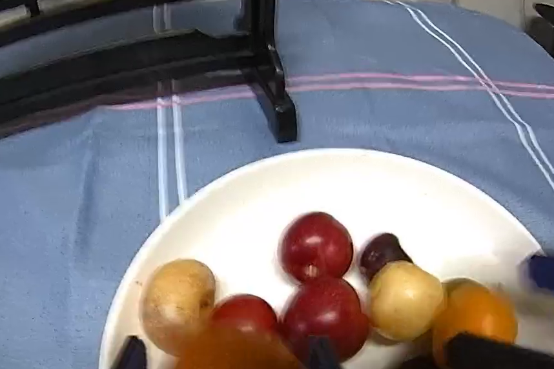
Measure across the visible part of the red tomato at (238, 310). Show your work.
Actual size ≈ 2.9 cm
Opposite edges: (216, 306), (277, 318)
Size in pixels = √((277 - 216)² + (318 - 306)²) = 62 px
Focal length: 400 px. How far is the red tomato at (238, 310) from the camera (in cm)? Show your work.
Depth = focal length · actual size / size in pixels = 400 · 2.9 / 62 = 18.7 cm
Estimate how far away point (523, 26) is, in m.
0.855
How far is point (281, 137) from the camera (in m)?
0.292
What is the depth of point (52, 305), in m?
0.216
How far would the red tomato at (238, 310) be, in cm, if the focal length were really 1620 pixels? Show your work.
Depth = focal length · actual size / size in pixels = 1620 · 2.9 / 62 = 75.8 cm
